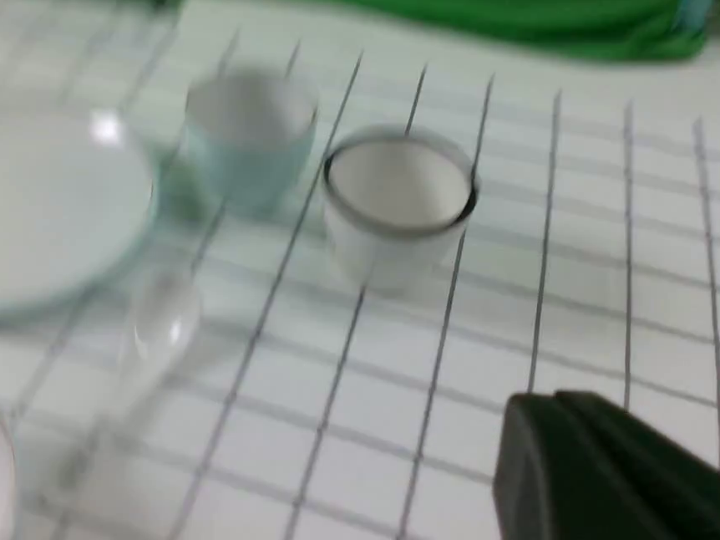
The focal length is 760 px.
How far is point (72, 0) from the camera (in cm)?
59.1
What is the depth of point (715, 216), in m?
0.476
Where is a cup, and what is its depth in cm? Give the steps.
Position in the image: (250, 108)
Opposite edges: (233, 211), (259, 69)
Size in pixels = sqrt((259 - 233)^2 + (211 - 69)^2) = 144 px
Actual size ≈ 8.6 cm
Distance = focal length * actual size / size in pixels = 760 * 8.6 / 144 = 45.4 cm
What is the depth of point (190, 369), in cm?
38.8
